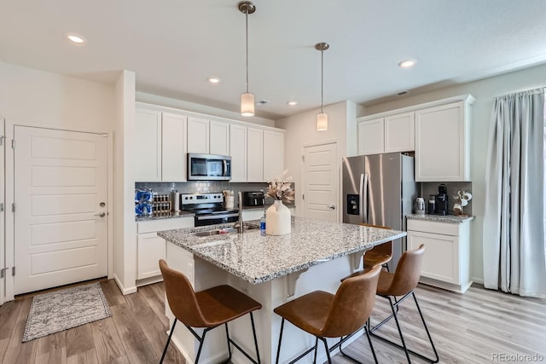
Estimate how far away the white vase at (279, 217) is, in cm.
208.0
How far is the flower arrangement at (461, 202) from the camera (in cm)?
343.8
